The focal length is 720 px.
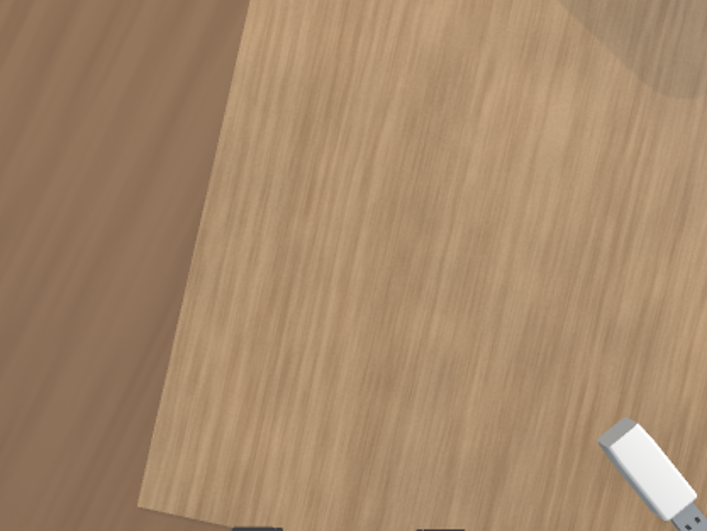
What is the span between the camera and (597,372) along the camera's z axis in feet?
0.726

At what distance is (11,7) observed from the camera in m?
0.224

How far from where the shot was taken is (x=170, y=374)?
0.722 ft

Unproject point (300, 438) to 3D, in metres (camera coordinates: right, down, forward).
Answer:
(-0.016, 0.053, 0.220)

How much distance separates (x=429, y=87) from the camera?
8.77 inches

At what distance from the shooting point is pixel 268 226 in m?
0.221

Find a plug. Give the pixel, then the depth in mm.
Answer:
(655,479), 209 mm

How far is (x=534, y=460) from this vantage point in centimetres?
22.0

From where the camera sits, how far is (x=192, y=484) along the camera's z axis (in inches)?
8.64

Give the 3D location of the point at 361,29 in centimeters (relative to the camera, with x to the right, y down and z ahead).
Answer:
(0.3, -7.1, 22.3)

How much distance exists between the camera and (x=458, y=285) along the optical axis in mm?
221
